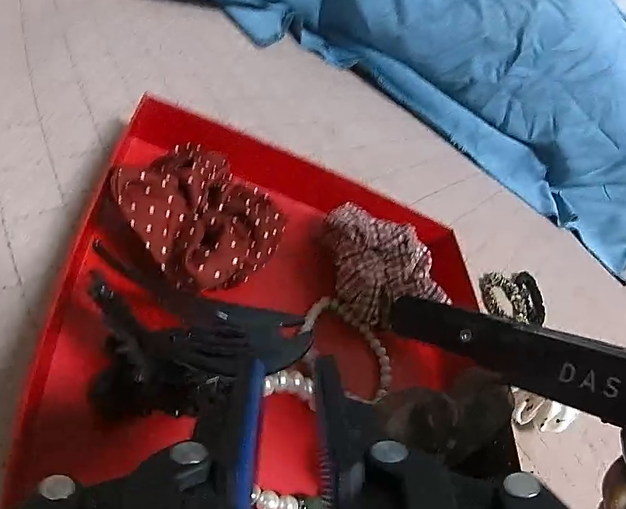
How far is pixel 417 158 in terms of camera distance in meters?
0.446

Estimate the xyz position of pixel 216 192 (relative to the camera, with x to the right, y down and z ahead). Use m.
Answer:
(-0.048, -0.031, 0.208)

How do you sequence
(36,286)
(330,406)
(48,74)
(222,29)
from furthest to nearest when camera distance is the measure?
(222,29), (48,74), (36,286), (330,406)

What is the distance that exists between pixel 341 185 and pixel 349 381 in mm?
123

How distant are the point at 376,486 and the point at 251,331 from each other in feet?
0.334

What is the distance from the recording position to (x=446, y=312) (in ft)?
0.553

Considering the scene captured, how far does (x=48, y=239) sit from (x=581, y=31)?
706mm

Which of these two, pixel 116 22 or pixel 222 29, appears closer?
pixel 116 22

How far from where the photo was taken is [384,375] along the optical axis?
0.226m

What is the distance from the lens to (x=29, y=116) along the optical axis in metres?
0.206

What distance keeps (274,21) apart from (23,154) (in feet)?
1.089

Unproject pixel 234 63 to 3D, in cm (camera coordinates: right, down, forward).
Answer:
(-7.1, -17.5, 36.3)

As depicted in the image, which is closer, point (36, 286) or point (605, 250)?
point (36, 286)

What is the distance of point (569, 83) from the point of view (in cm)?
51.7

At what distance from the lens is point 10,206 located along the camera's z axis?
0.168m

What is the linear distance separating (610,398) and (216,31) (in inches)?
17.16

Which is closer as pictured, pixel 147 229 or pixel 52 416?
pixel 52 416

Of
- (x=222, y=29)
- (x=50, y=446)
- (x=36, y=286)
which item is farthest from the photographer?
(x=222, y=29)

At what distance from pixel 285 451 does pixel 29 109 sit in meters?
0.238

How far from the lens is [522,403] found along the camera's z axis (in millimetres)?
265

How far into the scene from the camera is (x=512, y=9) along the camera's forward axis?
1.579ft

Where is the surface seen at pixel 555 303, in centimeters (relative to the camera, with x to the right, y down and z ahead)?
(27.6, 5.5, 43.2)

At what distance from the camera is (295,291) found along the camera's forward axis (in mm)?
231
